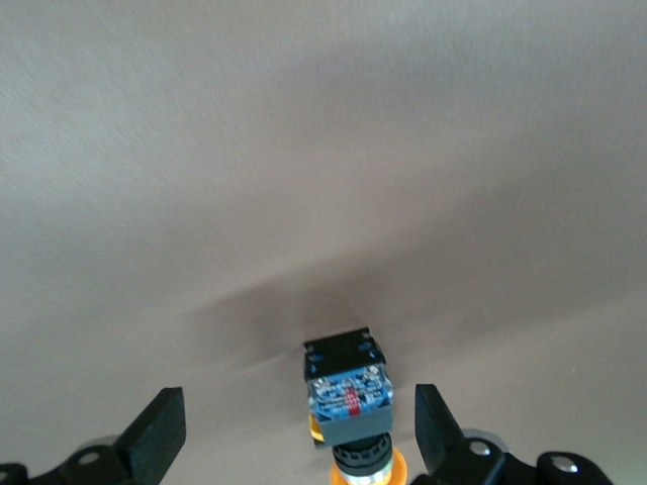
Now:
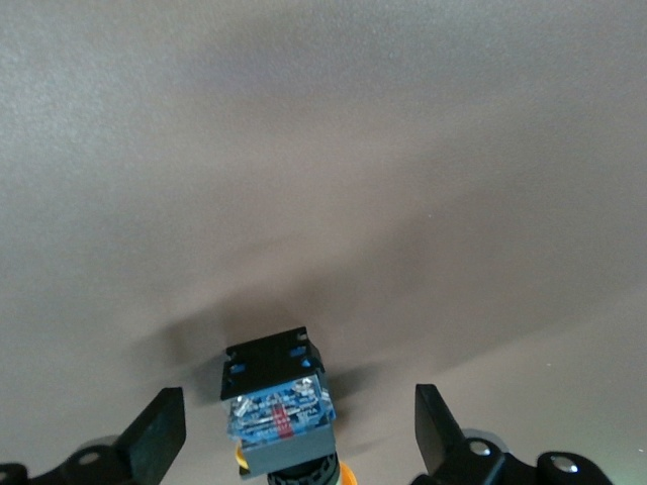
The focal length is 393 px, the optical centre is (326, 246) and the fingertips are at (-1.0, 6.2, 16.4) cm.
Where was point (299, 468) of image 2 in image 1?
[363, 442]
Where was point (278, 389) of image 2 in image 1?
[351, 374]
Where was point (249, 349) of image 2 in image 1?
[324, 343]
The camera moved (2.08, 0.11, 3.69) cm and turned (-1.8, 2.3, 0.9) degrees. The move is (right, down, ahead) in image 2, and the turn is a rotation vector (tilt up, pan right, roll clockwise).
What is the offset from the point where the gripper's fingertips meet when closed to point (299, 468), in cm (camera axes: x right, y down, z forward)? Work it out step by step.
In image 1: (363, 442)
Lens distortion: small
Without the rotation = (363, 442) rotated by (1.8, -2.3, -0.9) degrees = (350, 426)
Disparity in x = 350 - 299 = 51 px
Pixels from centre = 350 - 326 = 24 px
Depth = (focal length × move right - pixels from centre × move ahead) / disparity = (393 × 2.08 - 24 × 3.69) / 51 = (817.44 - 88.56) / 51 = 728.88 / 51 = 14.3 cm
Right of the camera = (x - centre x) × depth / focal length = (299 - 326) × 14.3 / 393 = -1.0 cm
Down from the camera = (y - centre y) × depth / focal length = (468 - 246) × 14.3 / 393 = 8.1 cm
From the fingertips = (right, down, depth) - fingertips = (-1.0, 8.1, 14.3) - (-1.0, 6.2, 16.4) = (0.0, 1.9, -2.1) cm
Between the fingers? maybe
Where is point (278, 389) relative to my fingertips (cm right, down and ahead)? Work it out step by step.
In image 1: (351, 374)
Lens distortion: small
Without the rotation = (351, 374) rotated by (1.8, -2.3, -0.9) degrees = (337, 360)
Disparity in x = 337 - 278 = 59 px
Pixels from centre = 337 - 326 = 11 px
Depth = (focal length × move right - pixels from centre × move ahead) / disparity = (393 × 2.08 - 11 × 3.69) / 59 = (817.44 - 40.59) / 59 = 776.85 / 59 = 13.2 cm
Right of the camera = (x - centre x) × depth / focal length = (278 - 326) × 13.2 / 393 = -1.6 cm
Down from the camera = (y - centre y) × depth / focal length = (389 - 246) × 13.2 / 393 = 4.8 cm
From the fingertips = (right, down, depth) - fingertips = (-1.6, 4.8, 13.2) - (-1.0, 6.2, 16.4) = (-0.6, -1.4, -3.2) cm
Between the fingers? maybe
